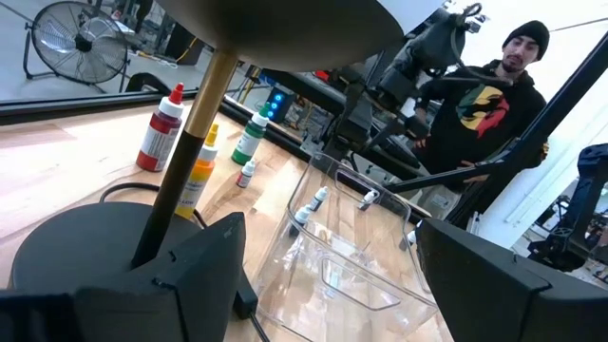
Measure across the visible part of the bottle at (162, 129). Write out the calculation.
Real size ~ 12.6 cm
Edges: (147, 170), (180, 83)
Size in pixels = sqrt((180 - 147)**2 + (170 - 83)**2) = 93 px
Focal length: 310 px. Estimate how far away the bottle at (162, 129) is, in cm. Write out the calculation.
Depth = focal length * real size / size in pixels = 310 * 12.6 / 93 = 42.0 cm
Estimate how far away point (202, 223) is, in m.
0.372
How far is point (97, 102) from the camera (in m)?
0.481
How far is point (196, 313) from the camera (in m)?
0.068
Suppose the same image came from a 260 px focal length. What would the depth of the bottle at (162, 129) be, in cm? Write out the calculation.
Depth = focal length * real size / size in pixels = 260 * 12.6 / 93 = 35.2 cm
